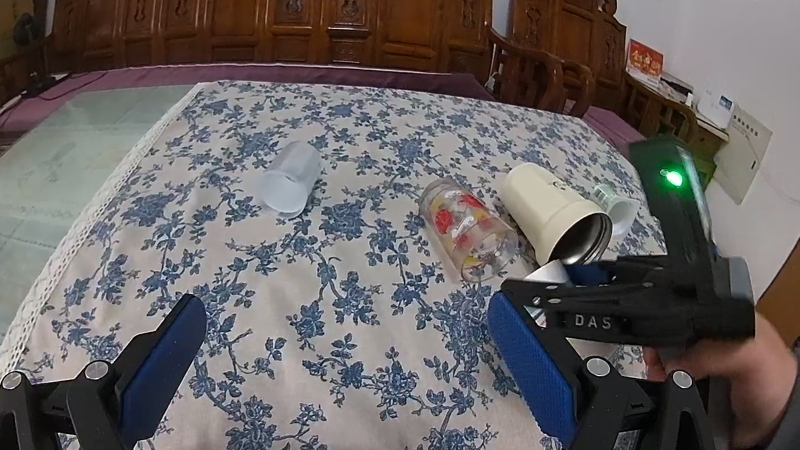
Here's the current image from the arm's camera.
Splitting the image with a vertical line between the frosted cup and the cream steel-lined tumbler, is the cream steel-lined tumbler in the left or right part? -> right
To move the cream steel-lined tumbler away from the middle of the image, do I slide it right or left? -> right
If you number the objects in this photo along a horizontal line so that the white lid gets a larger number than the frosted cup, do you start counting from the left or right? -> left
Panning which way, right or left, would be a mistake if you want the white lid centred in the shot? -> left
